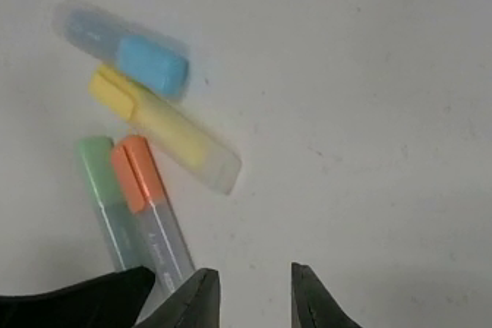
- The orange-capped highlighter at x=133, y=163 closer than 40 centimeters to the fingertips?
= Yes
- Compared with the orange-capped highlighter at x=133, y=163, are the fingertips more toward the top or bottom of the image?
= Bottom
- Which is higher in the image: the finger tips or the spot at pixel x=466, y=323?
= The finger tips
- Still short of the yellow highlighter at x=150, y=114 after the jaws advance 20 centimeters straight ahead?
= No
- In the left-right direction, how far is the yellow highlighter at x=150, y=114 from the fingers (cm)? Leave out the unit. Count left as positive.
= 6.3
